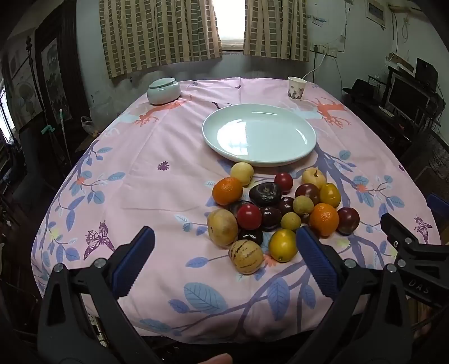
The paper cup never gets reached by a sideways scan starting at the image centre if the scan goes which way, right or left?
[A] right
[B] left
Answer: B
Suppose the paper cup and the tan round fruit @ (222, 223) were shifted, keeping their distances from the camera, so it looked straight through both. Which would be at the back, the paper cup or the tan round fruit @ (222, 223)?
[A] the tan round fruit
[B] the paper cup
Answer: B
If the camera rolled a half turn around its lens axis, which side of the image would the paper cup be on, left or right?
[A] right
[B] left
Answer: B
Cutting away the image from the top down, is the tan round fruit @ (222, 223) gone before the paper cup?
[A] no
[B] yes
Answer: A
